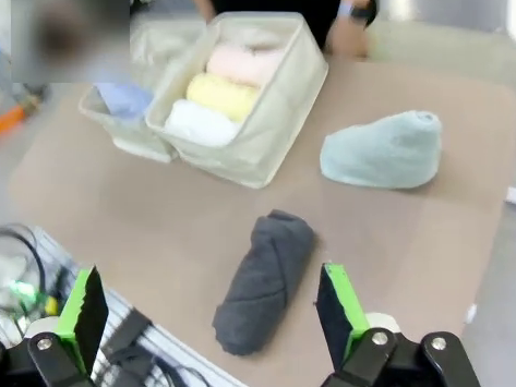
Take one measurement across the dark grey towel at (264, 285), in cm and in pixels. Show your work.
Actual size ≈ 8.6 cm
Edges: (235, 272), (291, 297)
Size in pixels = √((291 - 235)² + (297 - 272)²) = 61 px
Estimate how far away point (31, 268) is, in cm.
100.8
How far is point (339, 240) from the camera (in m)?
0.558
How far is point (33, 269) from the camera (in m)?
1.010
